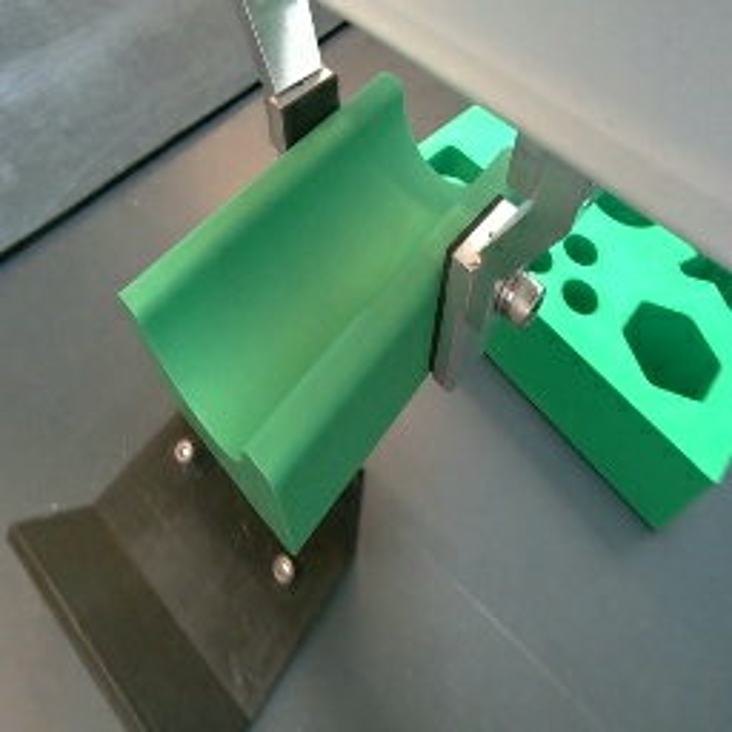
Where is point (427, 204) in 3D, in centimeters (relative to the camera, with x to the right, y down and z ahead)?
(2.6, -4.5, 16.5)

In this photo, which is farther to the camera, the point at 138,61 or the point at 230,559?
the point at 138,61

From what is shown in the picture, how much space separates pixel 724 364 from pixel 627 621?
0.119 m

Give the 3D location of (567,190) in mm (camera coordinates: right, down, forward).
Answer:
(44, -27, 92)

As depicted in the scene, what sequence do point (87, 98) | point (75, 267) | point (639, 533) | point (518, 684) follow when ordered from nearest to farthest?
point (518, 684) < point (639, 533) < point (75, 267) < point (87, 98)

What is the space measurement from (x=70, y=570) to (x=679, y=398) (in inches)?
12.03

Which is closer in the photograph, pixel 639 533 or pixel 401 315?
pixel 401 315

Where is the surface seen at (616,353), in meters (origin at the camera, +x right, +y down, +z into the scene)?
(0.143, -0.005, 0.244)

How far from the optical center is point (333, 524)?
0.221 metres

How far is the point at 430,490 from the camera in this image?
257 mm

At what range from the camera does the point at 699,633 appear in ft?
0.754

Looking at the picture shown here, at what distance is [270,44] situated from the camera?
0.141 m

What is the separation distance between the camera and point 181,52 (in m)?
0.384

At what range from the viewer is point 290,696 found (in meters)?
0.208

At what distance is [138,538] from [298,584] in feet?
0.279

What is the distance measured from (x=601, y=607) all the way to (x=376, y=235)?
0.193 meters

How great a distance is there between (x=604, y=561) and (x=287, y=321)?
209 millimetres

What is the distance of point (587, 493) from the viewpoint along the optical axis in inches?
10.30

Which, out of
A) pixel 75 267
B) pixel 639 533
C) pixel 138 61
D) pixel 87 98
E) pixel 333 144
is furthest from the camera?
pixel 138 61

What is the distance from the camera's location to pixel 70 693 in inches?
8.01

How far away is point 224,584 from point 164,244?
20.2cm

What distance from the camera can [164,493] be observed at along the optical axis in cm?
24.0

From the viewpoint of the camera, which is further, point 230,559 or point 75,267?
point 75,267
